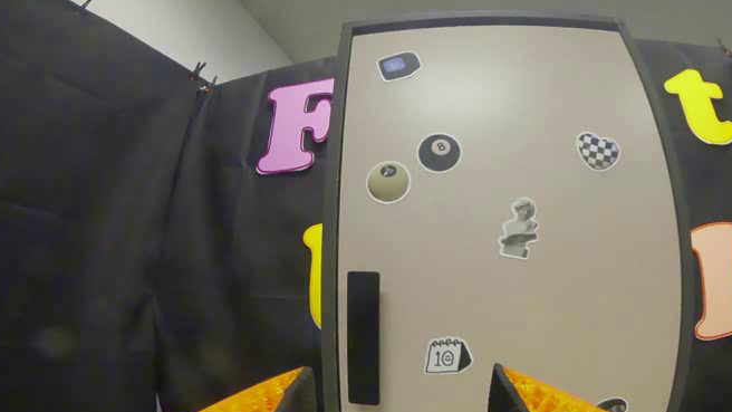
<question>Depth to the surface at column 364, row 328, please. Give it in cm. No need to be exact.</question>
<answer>approximately 32 cm</answer>
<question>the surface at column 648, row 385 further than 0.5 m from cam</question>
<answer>no</answer>
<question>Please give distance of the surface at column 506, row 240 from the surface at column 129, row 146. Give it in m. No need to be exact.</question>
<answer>approximately 1.04 m</answer>
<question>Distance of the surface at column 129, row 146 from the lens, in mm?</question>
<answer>approximately 904 mm</answer>
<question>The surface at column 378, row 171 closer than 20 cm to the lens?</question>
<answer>no</answer>
